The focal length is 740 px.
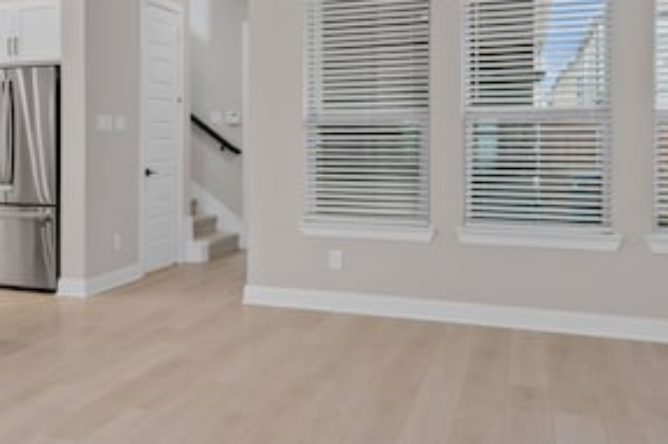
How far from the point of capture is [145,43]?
629 centimetres

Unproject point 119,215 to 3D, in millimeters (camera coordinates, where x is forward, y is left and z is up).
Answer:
(6064, 1809, 52)

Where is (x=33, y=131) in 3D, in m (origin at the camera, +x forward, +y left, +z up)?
(5.58, 2.41, 0.72)

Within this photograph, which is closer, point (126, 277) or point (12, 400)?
point (12, 400)

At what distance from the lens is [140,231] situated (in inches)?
252

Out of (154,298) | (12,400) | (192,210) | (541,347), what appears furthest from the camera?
(192,210)

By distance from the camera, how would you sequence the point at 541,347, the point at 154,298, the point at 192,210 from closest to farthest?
1. the point at 541,347
2. the point at 154,298
3. the point at 192,210

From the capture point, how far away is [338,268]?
540cm

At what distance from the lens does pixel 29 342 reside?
13.9 ft

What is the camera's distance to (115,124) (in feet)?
19.4

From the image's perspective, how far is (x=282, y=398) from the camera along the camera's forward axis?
3593 millimetres

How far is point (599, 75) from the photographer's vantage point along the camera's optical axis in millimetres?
4866

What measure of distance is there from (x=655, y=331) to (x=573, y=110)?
1.38 meters

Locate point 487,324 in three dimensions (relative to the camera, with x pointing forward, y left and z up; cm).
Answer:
(517, -93, -63)

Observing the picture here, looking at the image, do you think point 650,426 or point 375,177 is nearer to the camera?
point 650,426

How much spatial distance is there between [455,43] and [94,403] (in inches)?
127

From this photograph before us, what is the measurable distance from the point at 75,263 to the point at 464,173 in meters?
2.94

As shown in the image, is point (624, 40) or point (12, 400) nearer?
point (12, 400)

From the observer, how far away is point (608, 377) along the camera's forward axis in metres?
4.21

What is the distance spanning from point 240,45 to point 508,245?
14.1ft

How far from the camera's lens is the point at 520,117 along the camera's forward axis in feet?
16.4

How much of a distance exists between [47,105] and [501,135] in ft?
11.1

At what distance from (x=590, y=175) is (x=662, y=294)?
79 centimetres
